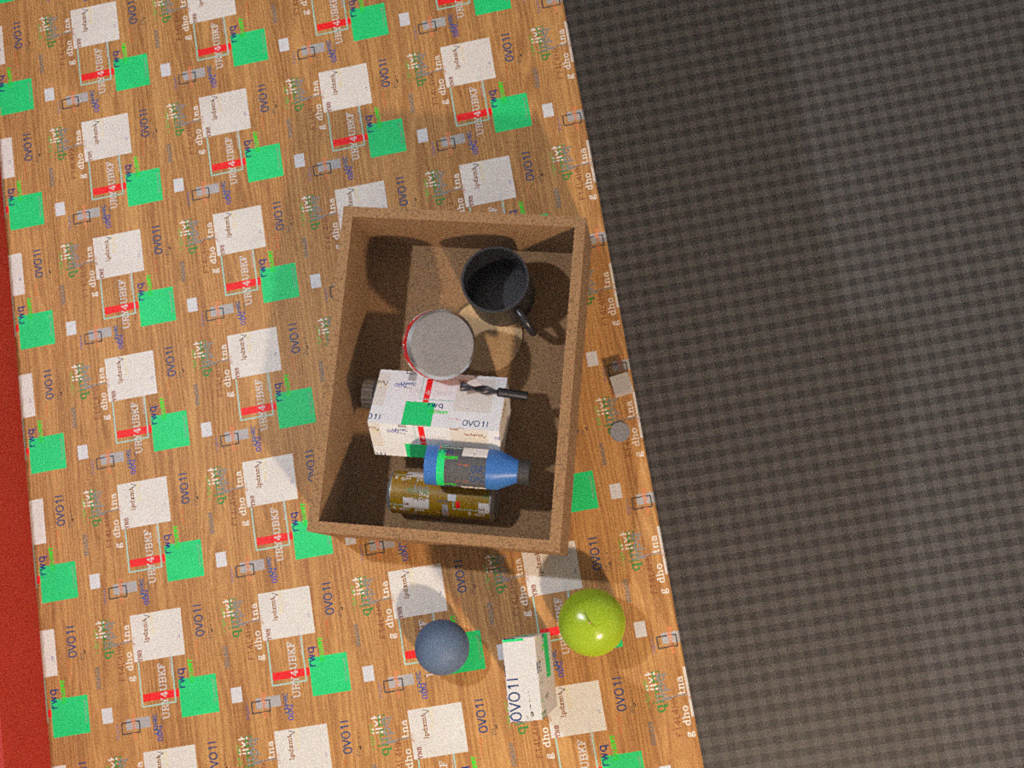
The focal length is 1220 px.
What's the minimum gripper opening that fits around the can @ x=439, y=344?
about 0.3 ft
What's the minimum gripper opening that fits around the ball?
about 0.2 ft
Range to the ball?
about 4.8 ft
How far is the drill bit from me, looking through this camera?
about 4.8 ft
